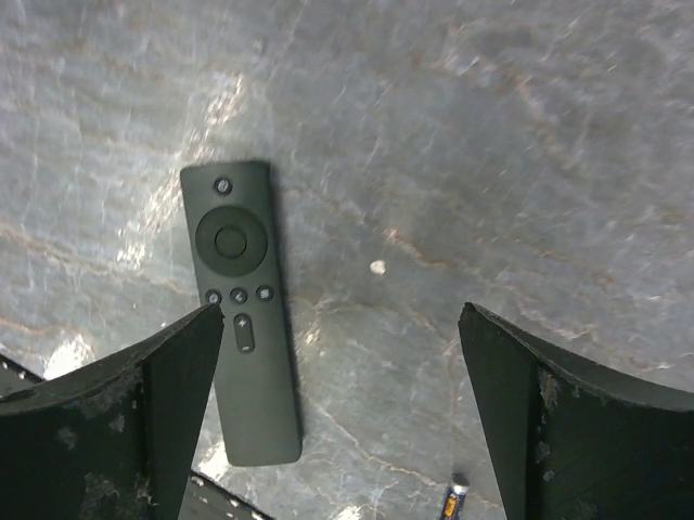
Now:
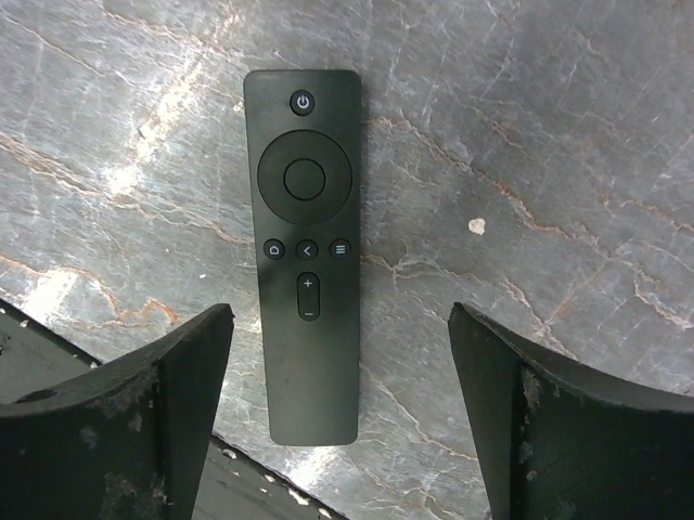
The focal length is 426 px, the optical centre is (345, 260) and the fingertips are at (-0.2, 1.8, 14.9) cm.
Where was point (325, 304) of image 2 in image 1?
[259, 339]
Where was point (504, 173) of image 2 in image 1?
[392, 224]
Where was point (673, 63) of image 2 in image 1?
[506, 131]
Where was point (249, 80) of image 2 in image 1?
[183, 173]
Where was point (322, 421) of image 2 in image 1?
[271, 442]
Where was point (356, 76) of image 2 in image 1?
[264, 163]
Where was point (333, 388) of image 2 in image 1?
[275, 411]
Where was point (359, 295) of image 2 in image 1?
[289, 331]
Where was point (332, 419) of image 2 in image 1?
[277, 439]
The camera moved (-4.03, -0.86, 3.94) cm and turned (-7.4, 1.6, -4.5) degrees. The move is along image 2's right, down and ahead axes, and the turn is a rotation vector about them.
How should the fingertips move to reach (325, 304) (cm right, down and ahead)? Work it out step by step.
Match in image 1: (259, 339)
Lens distortion: small
Without the rotation = (259, 339) rotated by (7.4, -1.6, 4.5) degrees = (244, 276)
Disparity in x = 244 - 325 = -81 px
Pixels from centre = 244 - 345 = -101 px
Depth = (focal length * move right - pixels from centre * move ahead) / disparity = (426 * (-4.03) - (-101) * 3.94) / (-81) = (-1716.78 - (-397.94)) / (-81) = -1318.84 / (-81) = 16.3 cm
Right of the camera = (x - centre x) * depth / focal length = (325 - 345) * 16.3 / 426 = -0.8 cm
Down from the camera = (y - centre y) * depth / focal length = (304 - 260) * 16.3 / 426 = 1.7 cm
Offset = (right, down, depth) - fingertips = (-0.8, 1.7, 16.3) - (-0.2, 1.8, 14.9) = (-0.6, -0.1, 1.4) cm
Would closing now pinch that exact spot? maybe
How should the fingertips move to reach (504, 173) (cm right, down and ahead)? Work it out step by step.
Match in image 1: (392, 224)
Lens distortion: small
Without the rotation = (392, 224) rotated by (7.4, -1.6, 4.5) degrees = (386, 171)
Disparity in x = 386 - 504 = -118 px
Pixels from centre = 386 - 345 = 41 px
Depth = (focal length * move right - pixels from centre * move ahead) / disparity = (426 * (-4.03) - 41 * 3.94) / (-118) = (-1716.78 - 161.54) / (-118) = -1878.32 / (-118) = 15.9 cm
Right of the camera = (x - centre x) * depth / focal length = (504 - 345) * 15.9 / 426 = 5.9 cm
Down from the camera = (y - centre y) * depth / focal length = (173 - 260) * 15.9 / 426 = -3.2 cm
Offset = (right, down, depth) - fingertips = (5.9, -3.2, 15.9) - (-0.2, 1.8, 14.9) = (6.1, -5.0, 1.0) cm
Would closing now pinch that exact spot? no
